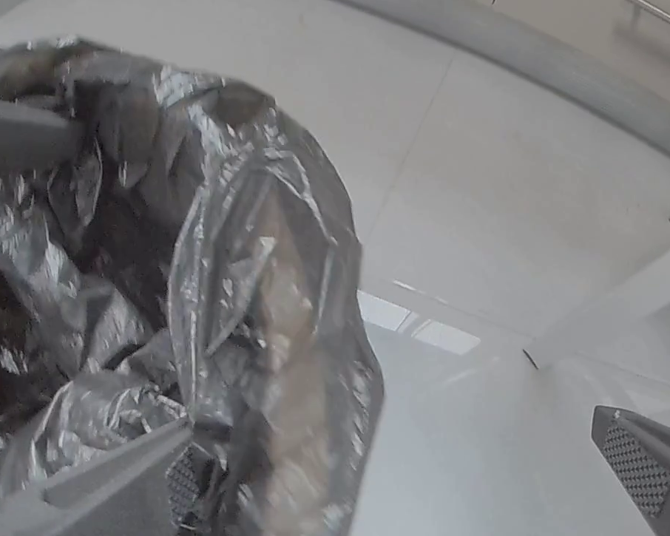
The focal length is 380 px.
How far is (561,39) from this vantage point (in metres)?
0.423

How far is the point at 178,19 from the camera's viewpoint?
0.516 meters

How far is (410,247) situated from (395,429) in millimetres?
176

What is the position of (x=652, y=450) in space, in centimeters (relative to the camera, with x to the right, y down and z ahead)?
(6.3, 4.0, 5.8)

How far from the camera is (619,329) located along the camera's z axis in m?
0.227

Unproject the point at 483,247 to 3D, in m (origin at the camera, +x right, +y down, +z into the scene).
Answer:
(0.159, -0.021, 0.390)

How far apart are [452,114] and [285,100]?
22.7cm

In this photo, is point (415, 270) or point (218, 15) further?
point (218, 15)

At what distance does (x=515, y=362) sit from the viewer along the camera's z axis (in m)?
0.337

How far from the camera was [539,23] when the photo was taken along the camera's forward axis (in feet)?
1.381

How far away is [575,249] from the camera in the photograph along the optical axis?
40.2 centimetres

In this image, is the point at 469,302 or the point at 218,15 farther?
the point at 218,15

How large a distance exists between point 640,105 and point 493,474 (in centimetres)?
62.0

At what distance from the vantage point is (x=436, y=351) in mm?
337

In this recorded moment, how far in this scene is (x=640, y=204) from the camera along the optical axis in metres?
0.450

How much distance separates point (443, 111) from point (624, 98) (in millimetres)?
345

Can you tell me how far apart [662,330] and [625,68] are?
0.378 m

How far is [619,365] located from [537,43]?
50.0cm

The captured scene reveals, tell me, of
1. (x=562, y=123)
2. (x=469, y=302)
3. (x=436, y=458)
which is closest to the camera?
(x=436, y=458)

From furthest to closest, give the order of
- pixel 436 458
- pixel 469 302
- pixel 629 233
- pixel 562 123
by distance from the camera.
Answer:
pixel 562 123
pixel 629 233
pixel 469 302
pixel 436 458

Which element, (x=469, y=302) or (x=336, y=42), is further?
(x=336, y=42)

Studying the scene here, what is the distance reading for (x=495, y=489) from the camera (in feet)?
0.937

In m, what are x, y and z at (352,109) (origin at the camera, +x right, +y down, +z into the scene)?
(0.018, -0.201, 0.462)
